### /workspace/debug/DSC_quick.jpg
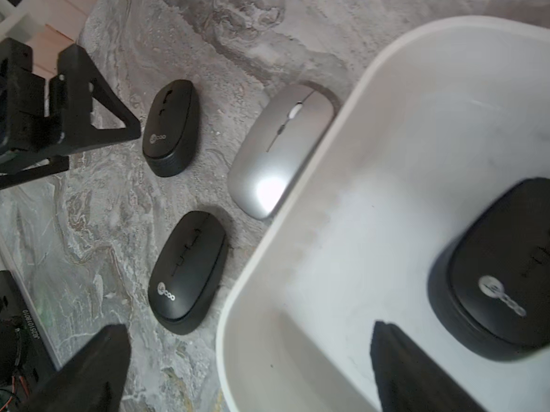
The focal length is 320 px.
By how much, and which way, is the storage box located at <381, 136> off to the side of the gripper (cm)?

The side offset from the fingertips to the storage box located at <381, 136> works out to 9.3 centimetres to the right.

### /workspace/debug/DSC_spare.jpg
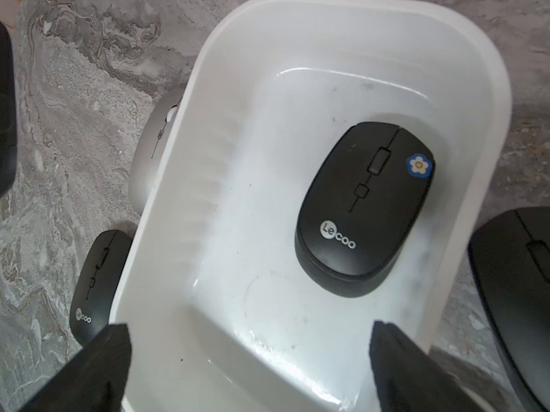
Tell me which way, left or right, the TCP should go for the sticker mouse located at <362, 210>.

The sticker mouse located at <362, 210> is positioned to the gripper's right.

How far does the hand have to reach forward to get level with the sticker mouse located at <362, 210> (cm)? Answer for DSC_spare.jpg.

The remaining forward travel before the fingers are even with the sticker mouse located at <362, 210> is 8.0 centimetres.

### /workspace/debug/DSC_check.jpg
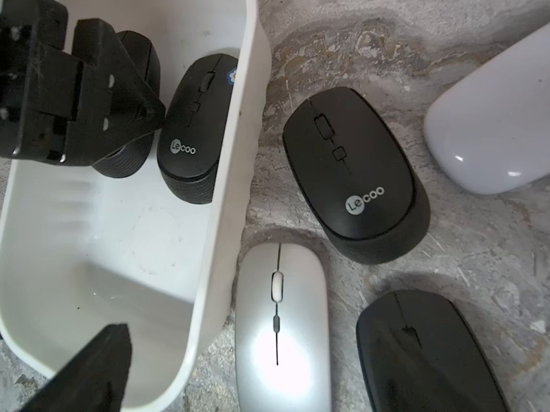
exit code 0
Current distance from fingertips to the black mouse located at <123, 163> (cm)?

Measured at the fingertips, my distance to the black mouse located at <123, 163> is 17.0 centimetres.

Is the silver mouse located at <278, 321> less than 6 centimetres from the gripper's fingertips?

No.

